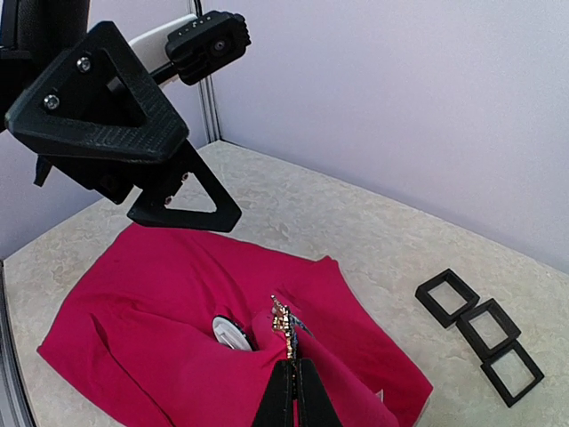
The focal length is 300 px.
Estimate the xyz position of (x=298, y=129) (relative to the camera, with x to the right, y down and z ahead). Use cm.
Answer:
(2.8, -19.9, 69.6)

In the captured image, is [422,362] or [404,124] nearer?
[422,362]

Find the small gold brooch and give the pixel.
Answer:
(281, 318)

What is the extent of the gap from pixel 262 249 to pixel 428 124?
14.26 inches

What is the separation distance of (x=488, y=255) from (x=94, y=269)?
27.30 inches

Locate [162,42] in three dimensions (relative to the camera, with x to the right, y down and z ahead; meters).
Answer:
(-0.078, -0.108, 0.159)

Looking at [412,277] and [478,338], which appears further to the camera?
[412,277]

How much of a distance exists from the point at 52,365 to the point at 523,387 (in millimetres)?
627

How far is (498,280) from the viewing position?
392 millimetres

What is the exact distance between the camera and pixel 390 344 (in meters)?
0.326

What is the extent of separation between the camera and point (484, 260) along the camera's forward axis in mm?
430

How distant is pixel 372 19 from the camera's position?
44.6 cm

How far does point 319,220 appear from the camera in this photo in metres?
0.549

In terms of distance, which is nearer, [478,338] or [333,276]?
[478,338]

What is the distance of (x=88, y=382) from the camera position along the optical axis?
29.1 centimetres

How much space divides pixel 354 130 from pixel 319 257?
0.283 metres

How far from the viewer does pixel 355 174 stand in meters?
0.646

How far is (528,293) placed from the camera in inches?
14.23
